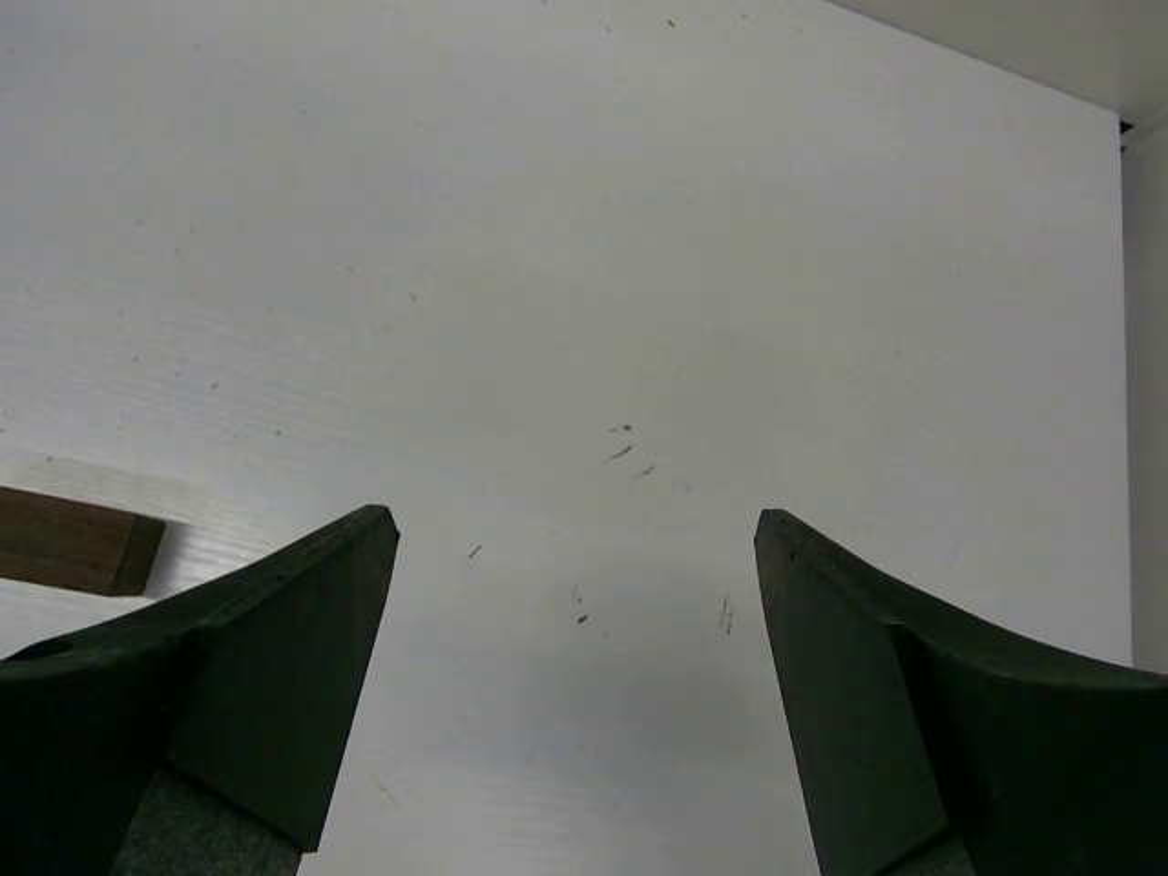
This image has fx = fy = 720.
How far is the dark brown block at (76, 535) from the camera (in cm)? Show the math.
Actual span: about 2.9 cm
Edges: (66, 588), (83, 503)
Span in the image = sqrt((83 - 66)^2 + (588 - 503)^2) = 87 px
Distance = focal length * actual span / span in the image = 720 * 2.9 / 87 = 24.0 cm
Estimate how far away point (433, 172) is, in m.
0.336
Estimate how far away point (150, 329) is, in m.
0.291
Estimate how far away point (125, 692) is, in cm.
6.8
